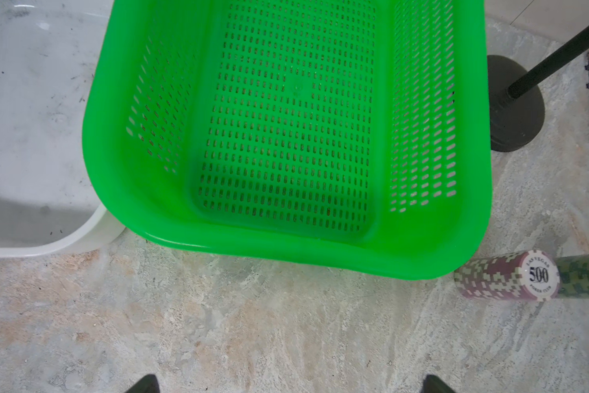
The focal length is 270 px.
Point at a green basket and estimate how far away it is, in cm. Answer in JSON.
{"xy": [288, 247], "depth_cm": 16.2}
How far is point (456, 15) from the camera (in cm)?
22.1
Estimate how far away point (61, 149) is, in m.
0.239
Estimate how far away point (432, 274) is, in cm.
17.4
